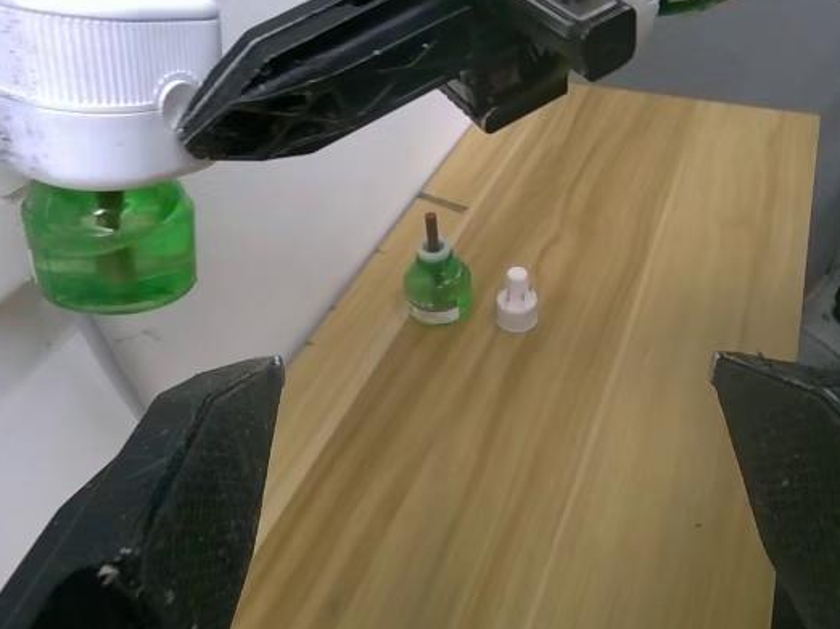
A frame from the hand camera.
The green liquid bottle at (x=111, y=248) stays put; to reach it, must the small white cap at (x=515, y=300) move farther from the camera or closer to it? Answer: Closer.
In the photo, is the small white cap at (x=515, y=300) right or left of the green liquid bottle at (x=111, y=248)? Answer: Right.
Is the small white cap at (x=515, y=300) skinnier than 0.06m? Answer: Yes.
